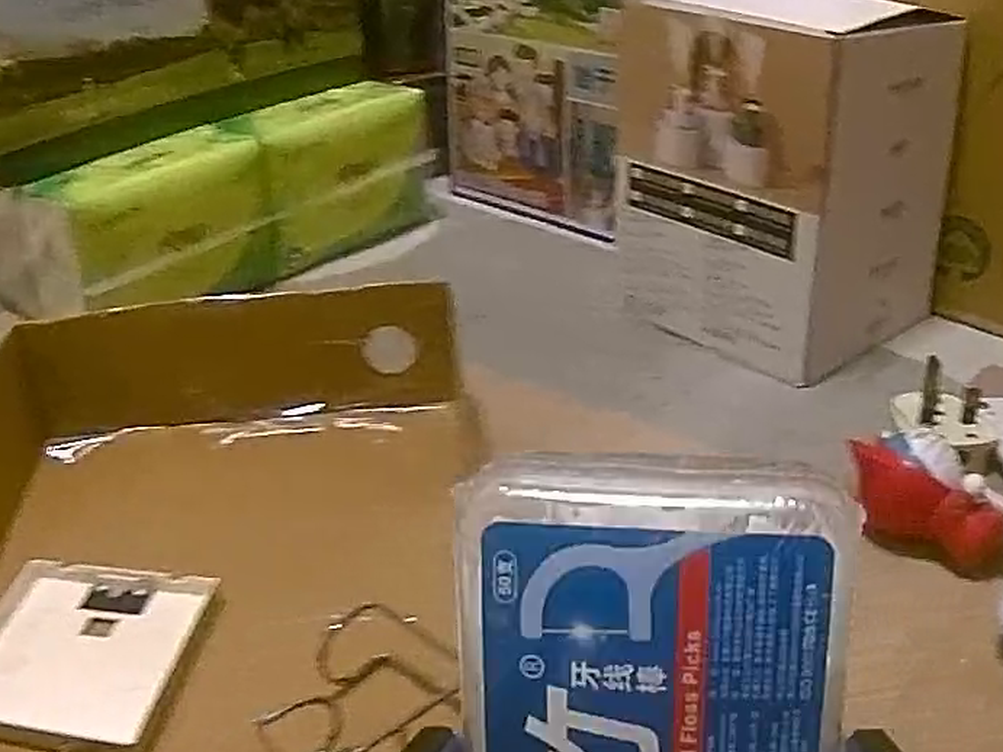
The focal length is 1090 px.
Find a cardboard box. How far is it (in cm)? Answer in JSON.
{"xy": [785, 121], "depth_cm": 47.9}
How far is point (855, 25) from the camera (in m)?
0.453
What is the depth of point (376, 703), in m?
0.348
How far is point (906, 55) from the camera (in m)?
0.493
